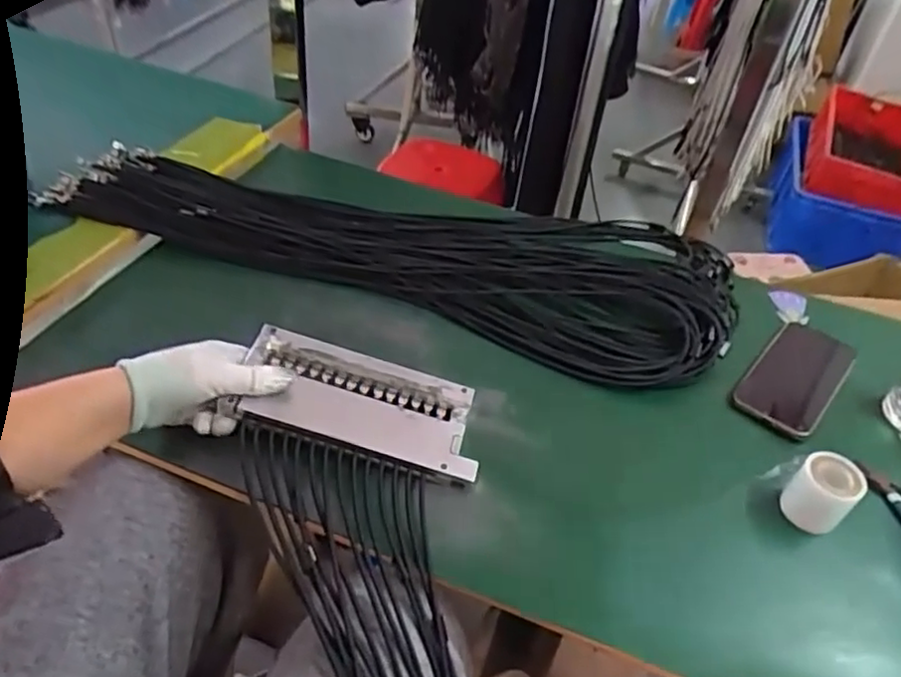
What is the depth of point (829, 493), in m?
0.55
